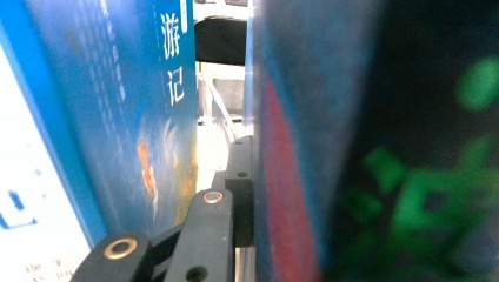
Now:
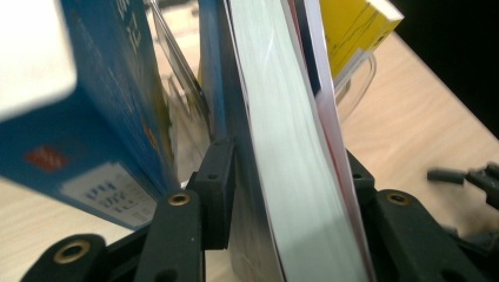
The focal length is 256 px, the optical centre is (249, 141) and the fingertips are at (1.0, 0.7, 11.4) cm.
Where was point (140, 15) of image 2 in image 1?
[189, 72]
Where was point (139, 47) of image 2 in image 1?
[176, 106]
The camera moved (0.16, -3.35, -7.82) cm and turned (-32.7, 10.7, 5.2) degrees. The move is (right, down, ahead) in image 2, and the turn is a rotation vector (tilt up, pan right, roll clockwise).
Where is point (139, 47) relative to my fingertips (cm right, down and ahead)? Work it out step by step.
Match in image 1: (176, 106)
Lens distortion: small
Without the rotation = (176, 106) rotated by (32.7, -10.7, -5.2) degrees = (74, -77)
Parallax in y = -77 - 47 = -124 px
Pixels from centre = -77 - 141 = -218 px
Depth = (focal length · move down - pixels from centre · move ahead) / parallax = (256 · (-3.35) - (-218) · (-7.82)) / (-124) = (-857.6 - 1704.76) / (-124) = -2562.36 / (-124) = 20.7 cm
Right of the camera = (x - centre x) · depth / focal length = (139 - 249) · 20.7 / 256 = -8.9 cm
Down from the camera = (y - centre y) · depth / focal length = (47 - 141) · 20.7 / 256 = -7.6 cm
From the fingertips = (right, down, depth) - fingertips = (-8.9, -7.6, 20.7) - (1.0, 0.7, 11.4) = (-9.9, -8.3, 9.3) cm
Is that point where the fingertips would close? no
